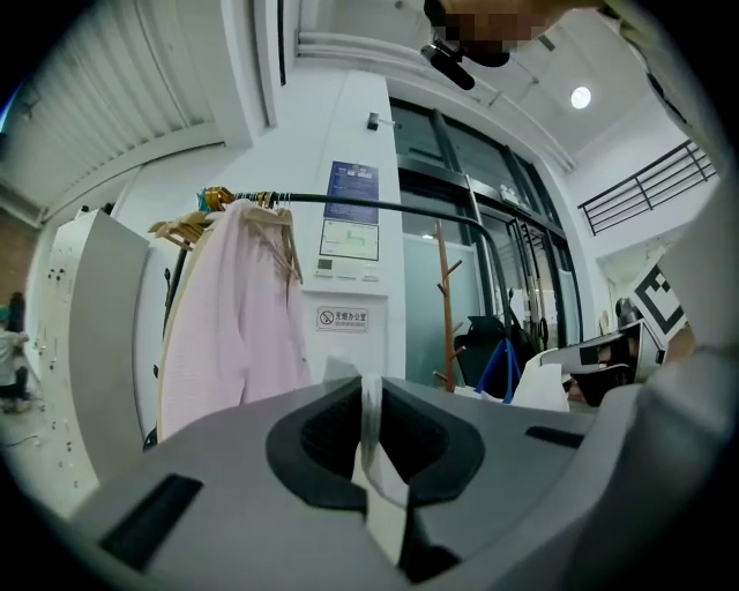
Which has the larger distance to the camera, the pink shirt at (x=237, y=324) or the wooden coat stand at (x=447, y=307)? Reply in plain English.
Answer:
Between the pink shirt at (x=237, y=324) and the wooden coat stand at (x=447, y=307), the greater distance from the camera belongs to the wooden coat stand.
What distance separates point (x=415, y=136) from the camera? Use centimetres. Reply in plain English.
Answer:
From the lens, point (x=415, y=136) is about 190.6 cm away.
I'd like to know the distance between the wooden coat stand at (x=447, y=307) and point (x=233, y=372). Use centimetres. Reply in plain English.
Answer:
The distance from the wooden coat stand at (x=447, y=307) to point (x=233, y=372) is 81.4 cm.
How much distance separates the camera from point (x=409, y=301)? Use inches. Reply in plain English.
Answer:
The camera is separated from point (x=409, y=301) by 50.7 in.
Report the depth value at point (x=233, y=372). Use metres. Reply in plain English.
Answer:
The estimated depth of point (x=233, y=372) from the camera is 0.183 m.
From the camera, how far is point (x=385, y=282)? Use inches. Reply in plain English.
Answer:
Point (x=385, y=282) sits 34.3 in from the camera.
